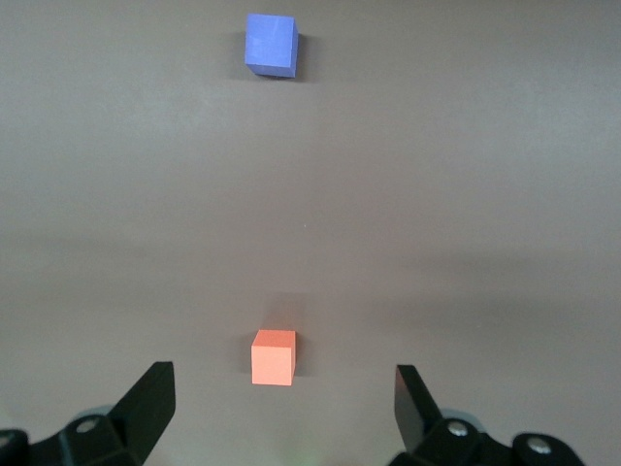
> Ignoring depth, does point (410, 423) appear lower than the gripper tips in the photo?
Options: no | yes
yes
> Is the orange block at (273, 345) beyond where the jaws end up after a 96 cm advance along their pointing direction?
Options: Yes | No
No
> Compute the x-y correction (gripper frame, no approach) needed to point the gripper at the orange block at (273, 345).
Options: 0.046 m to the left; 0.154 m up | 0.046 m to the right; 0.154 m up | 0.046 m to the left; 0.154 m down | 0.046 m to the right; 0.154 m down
0.046 m to the left; 0.154 m down
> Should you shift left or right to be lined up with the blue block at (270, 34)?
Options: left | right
left
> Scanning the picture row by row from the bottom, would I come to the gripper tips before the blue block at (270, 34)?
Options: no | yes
yes
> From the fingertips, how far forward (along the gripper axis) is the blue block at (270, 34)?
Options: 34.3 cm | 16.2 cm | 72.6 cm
34.3 cm
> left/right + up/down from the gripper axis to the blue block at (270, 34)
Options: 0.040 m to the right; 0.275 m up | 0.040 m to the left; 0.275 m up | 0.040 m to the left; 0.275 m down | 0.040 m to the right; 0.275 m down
0.040 m to the left; 0.275 m up
